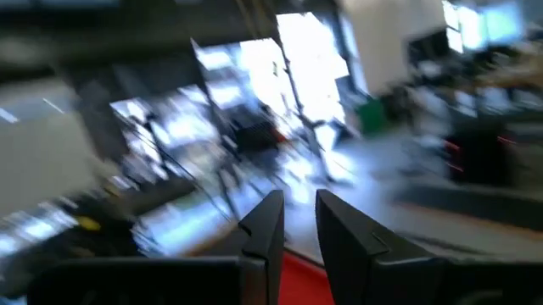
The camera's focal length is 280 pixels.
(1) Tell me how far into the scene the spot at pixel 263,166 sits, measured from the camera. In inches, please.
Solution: 143.9 inches
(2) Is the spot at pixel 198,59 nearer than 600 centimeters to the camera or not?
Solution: yes
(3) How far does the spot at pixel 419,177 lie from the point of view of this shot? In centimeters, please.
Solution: 272.6 centimeters
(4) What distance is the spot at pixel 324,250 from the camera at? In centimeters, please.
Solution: 9.2 centimeters
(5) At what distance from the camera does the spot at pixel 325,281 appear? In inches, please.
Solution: 21.5 inches
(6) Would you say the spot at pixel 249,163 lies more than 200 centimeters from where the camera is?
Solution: yes
